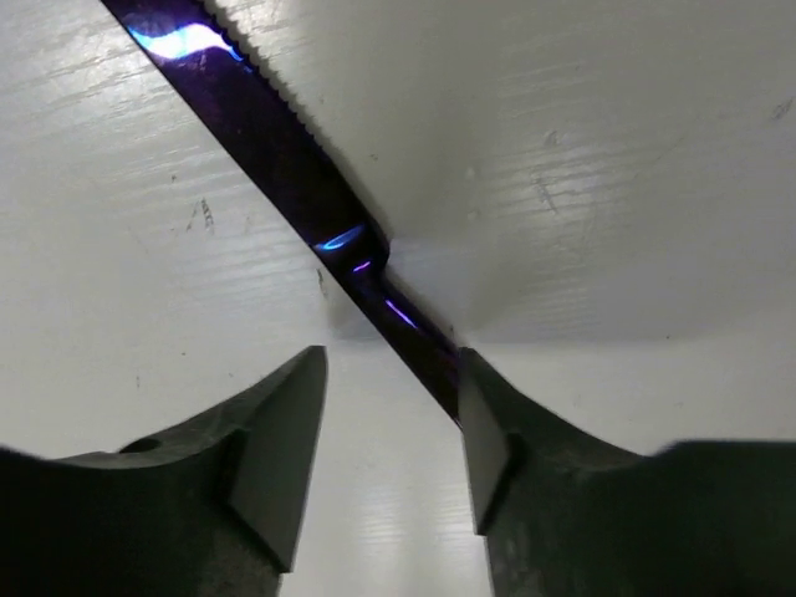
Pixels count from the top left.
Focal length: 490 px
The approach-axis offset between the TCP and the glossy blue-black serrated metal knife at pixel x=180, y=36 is 0.024 m.
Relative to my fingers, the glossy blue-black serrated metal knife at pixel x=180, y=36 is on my left.
